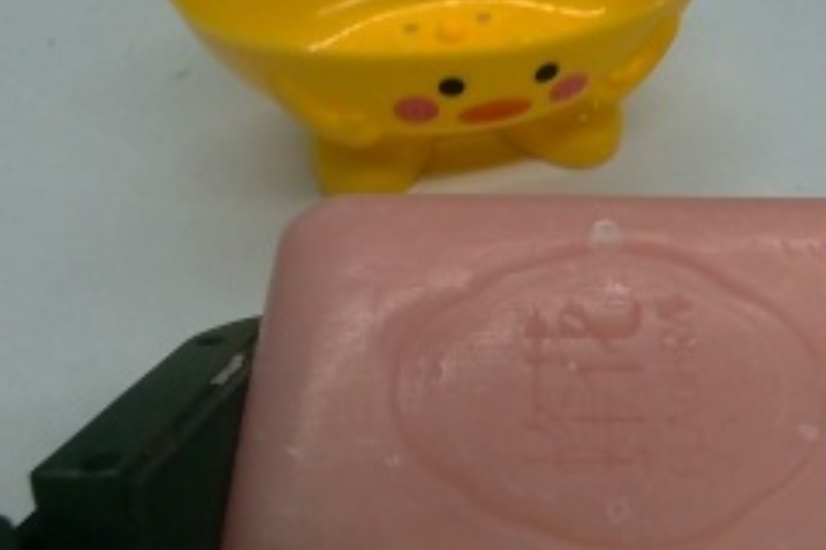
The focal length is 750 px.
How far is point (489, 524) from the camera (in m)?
0.069
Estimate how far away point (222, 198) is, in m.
0.200
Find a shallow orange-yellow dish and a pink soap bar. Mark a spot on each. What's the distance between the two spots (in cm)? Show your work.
Shallow orange-yellow dish: at (433, 19), depth ≈ 20.6 cm
Pink soap bar: at (609, 472), depth ≈ 7.0 cm
Gap in the image plane ≈ 10.1 cm
Depth gap = 20.6 − 7.0 = 13.6 cm
Total distance = √(gap in the image plane² + depth gap²) = √(10.1² + 13.6²) = 16.9 cm
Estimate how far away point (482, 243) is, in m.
0.079
